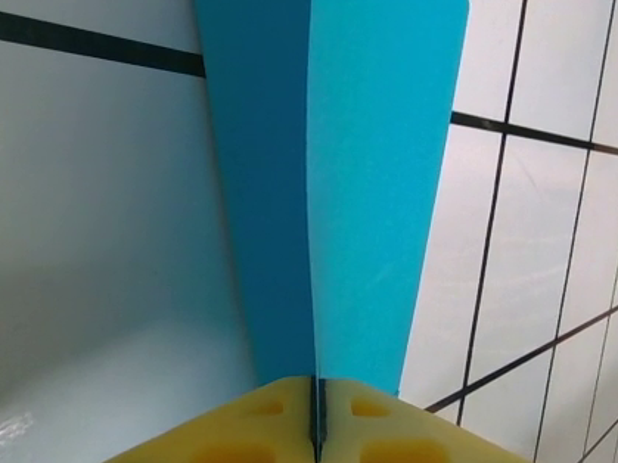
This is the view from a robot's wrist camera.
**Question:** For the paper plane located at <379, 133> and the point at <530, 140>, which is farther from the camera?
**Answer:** the point at <530, 140>

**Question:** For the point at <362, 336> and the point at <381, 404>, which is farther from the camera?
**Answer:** the point at <362, 336>

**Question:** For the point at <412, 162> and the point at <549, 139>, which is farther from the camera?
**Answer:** the point at <549, 139>

